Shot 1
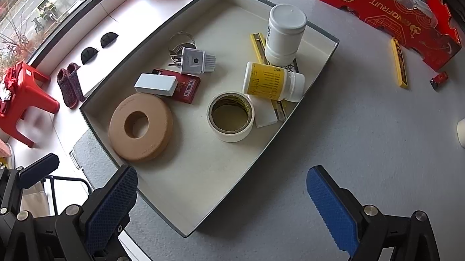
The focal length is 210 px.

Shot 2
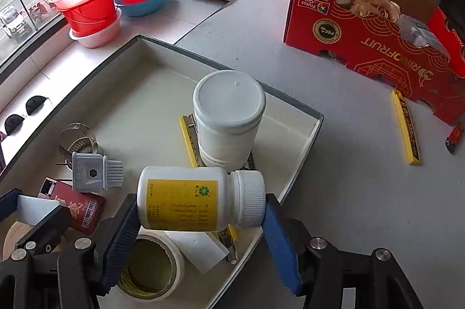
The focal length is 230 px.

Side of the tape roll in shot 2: left.
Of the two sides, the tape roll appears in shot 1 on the left.
